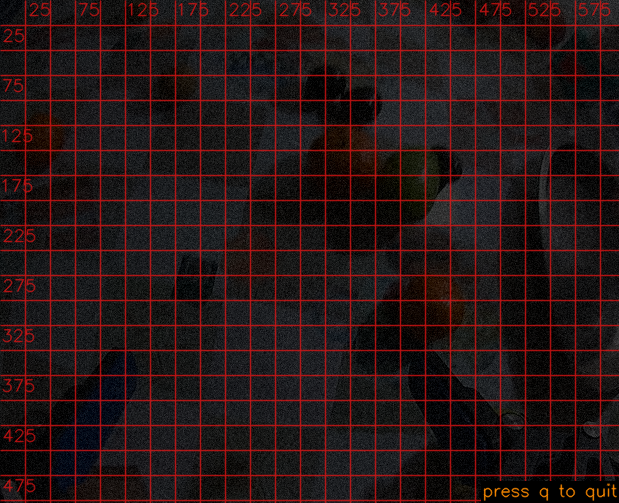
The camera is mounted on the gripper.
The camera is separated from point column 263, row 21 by 22.0cm.
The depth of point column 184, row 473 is 13.7cm.
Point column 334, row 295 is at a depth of 17.7cm.
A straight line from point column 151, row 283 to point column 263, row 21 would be 22.2cm long.
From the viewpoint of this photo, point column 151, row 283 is 15.9cm away.
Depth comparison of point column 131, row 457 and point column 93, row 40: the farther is point column 93, row 40.
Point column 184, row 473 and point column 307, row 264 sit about 13.5cm from each other.
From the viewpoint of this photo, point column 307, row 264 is 17.8cm away.
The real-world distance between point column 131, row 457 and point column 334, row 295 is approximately 14.6cm.
